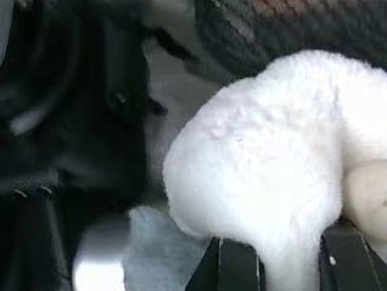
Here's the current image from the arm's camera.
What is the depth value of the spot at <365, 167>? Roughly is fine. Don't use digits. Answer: Four inches.
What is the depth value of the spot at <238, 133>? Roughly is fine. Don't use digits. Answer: Three inches.
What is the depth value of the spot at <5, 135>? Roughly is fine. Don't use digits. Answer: Eleven inches.
